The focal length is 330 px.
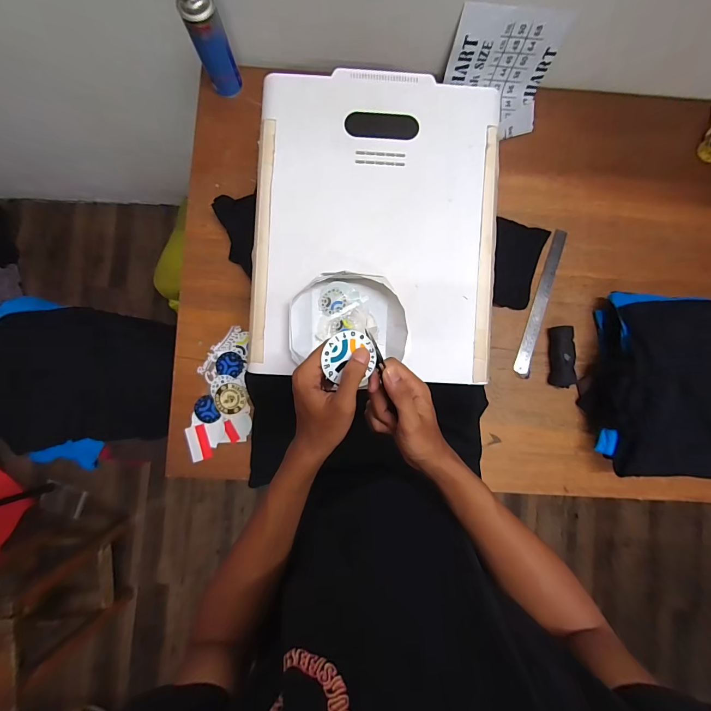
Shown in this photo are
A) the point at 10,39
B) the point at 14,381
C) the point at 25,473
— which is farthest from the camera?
the point at 25,473

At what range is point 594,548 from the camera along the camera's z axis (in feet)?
4.923

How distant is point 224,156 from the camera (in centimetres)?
73.2

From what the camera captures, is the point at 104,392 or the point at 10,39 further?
the point at 10,39

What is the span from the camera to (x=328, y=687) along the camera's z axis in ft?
0.718

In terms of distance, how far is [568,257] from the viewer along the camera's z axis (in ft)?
2.391

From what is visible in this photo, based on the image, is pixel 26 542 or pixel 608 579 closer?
pixel 26 542

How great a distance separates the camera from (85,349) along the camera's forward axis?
0.888 metres

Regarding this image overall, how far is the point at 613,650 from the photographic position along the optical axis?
12.44 inches

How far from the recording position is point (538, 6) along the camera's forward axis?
60.6 centimetres

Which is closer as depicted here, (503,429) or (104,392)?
(503,429)

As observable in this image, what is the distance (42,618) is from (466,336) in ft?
5.944

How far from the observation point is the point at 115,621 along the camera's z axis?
1.436 m

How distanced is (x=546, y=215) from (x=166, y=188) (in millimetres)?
1661

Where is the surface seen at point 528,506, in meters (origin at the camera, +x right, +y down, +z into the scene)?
(0.774, 0.679, 1.498)

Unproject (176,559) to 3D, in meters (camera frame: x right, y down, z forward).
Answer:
(-0.780, 0.892, 1.459)

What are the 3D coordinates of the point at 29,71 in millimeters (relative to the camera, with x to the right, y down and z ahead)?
(-1249, -1088, 1280)

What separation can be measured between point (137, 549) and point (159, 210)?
5.064ft

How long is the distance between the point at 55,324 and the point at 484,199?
1.034m

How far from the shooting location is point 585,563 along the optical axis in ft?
4.885

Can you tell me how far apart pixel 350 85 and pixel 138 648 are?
2.121 metres

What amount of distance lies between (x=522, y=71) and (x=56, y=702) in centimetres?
272.5

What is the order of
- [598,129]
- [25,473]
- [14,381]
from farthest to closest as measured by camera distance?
[25,473]
[14,381]
[598,129]
